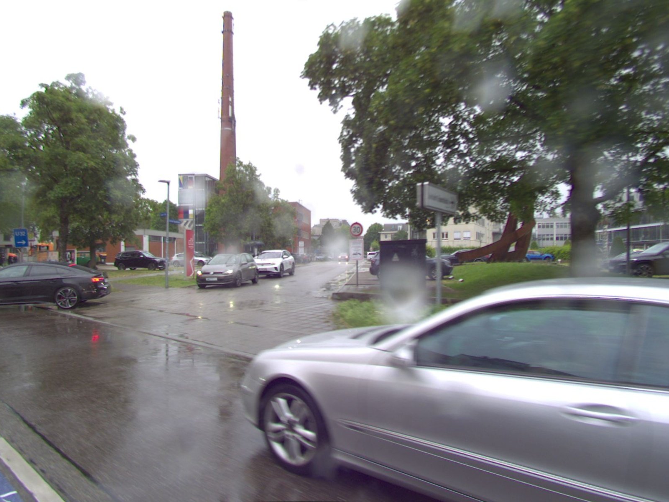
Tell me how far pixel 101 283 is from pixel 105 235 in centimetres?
2019

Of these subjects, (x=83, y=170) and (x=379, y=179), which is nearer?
(x=379, y=179)

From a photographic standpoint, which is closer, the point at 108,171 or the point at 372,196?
the point at 372,196

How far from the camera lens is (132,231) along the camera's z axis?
3265 cm

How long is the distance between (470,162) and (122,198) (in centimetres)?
1323

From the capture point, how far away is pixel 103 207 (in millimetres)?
16488

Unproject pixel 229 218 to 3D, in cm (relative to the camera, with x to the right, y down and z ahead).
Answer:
(-900, -274, 3503)

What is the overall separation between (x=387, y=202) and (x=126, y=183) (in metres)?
11.6

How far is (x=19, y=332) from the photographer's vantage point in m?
8.28

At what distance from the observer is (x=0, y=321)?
983 cm

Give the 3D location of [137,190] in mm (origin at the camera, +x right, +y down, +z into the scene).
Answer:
(-8500, -2562, 17450)

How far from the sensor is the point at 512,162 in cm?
1244

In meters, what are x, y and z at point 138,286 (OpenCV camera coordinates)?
(-9.61, 1.69, 19.82)

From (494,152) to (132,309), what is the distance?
39.5 ft

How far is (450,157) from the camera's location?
14.0 m

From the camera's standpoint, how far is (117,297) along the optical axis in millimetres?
15083

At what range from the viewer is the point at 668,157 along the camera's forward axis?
41.3 ft

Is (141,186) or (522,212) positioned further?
(141,186)

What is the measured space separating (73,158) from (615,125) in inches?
641

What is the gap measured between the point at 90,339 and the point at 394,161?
44.7 feet

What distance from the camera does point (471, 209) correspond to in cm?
1464

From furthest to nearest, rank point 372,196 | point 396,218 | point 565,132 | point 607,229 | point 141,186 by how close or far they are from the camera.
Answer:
point 607,229
point 141,186
point 396,218
point 372,196
point 565,132

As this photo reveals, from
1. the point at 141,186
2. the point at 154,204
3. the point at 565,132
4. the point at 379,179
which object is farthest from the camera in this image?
the point at 154,204
